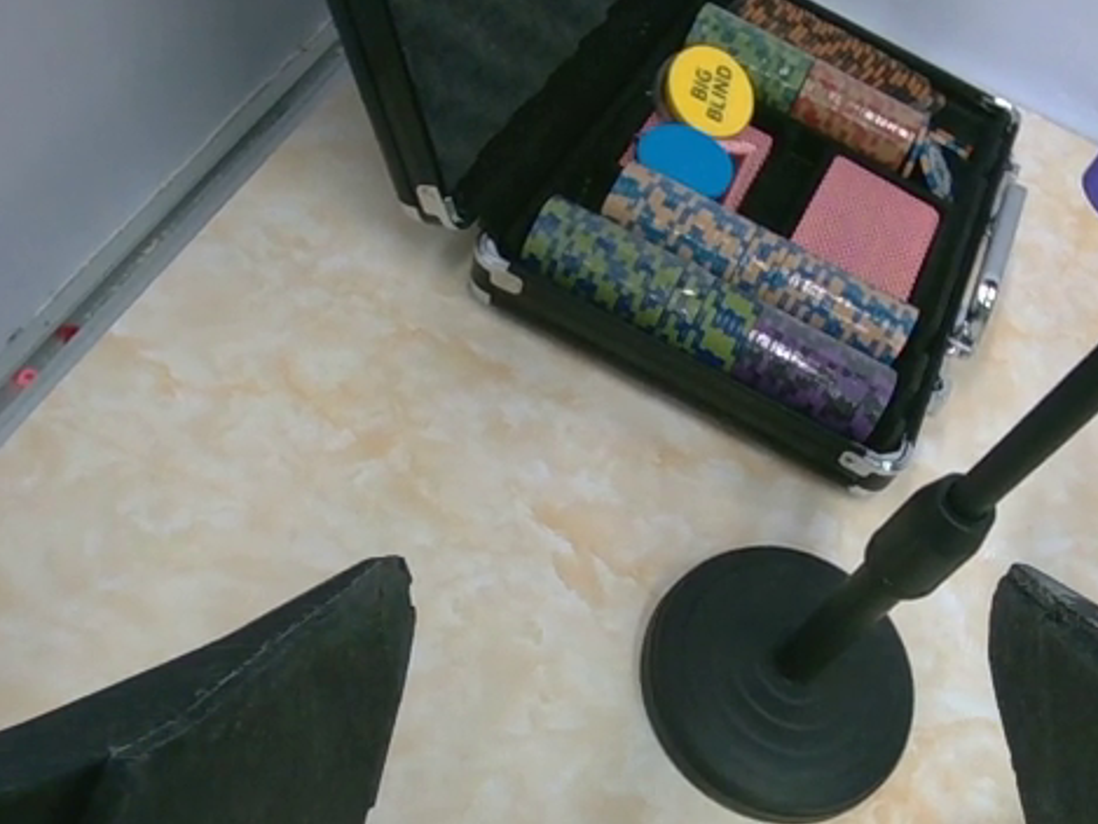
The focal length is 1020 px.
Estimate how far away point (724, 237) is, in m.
0.460
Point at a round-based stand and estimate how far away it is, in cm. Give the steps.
Position in the image: (780, 745)
Opposite edges: (677, 587), (876, 786)
Apparent size = √((876 − 677)² + (786 − 587)²) = 281 px
Physical size ≈ 10.6 cm
Depth = focal length × physical size ÷ apparent size = 1020 × 10.6 ÷ 281 = 38.5 cm
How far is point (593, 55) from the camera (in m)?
0.507
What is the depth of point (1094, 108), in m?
0.700
